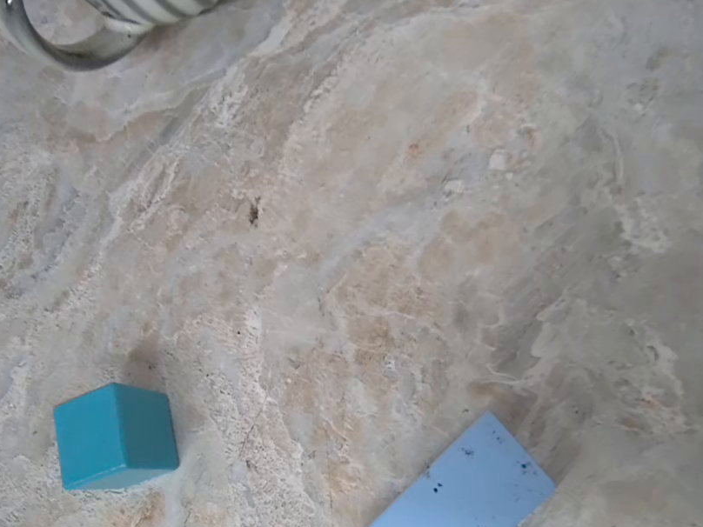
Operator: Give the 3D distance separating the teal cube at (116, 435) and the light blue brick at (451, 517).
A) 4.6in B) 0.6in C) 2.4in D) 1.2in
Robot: A)
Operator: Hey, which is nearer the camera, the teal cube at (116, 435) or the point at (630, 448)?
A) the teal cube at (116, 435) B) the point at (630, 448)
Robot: B)
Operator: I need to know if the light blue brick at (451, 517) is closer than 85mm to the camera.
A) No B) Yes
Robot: A)
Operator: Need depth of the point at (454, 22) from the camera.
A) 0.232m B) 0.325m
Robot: A)
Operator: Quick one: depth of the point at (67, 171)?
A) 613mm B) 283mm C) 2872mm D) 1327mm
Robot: B)
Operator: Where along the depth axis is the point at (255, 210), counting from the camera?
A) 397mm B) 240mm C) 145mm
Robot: B)
